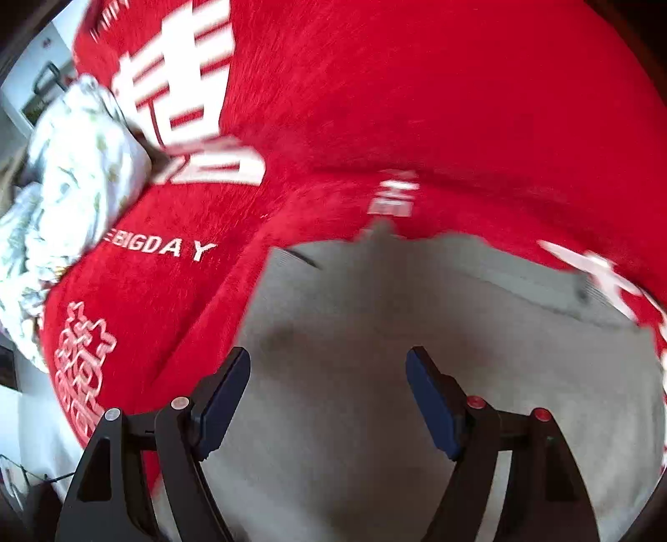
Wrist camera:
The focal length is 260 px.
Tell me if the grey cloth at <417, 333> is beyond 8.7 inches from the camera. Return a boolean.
false
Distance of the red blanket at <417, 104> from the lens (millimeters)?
132
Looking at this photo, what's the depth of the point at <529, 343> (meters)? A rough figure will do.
0.13
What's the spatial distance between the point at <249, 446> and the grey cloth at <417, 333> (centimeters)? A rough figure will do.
13
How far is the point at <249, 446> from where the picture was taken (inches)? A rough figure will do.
5
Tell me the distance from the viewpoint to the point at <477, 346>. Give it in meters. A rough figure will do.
0.14
